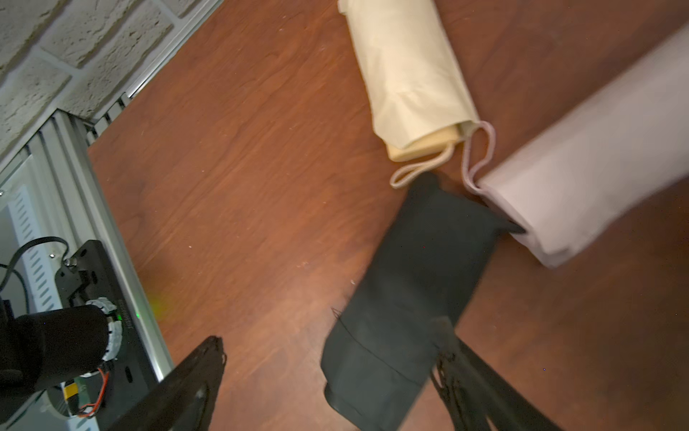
<question>After releasing the pink umbrella @ <596, 157>, which way in the camera image should the wrist move to get to the black umbrella @ <421, 268>, right or left?</question>
<answer>Left</answer>
<question>From the camera's view, which way should the gripper move to reach the pink umbrella @ <596, 157>: right or left?</question>
<answer>Right</answer>
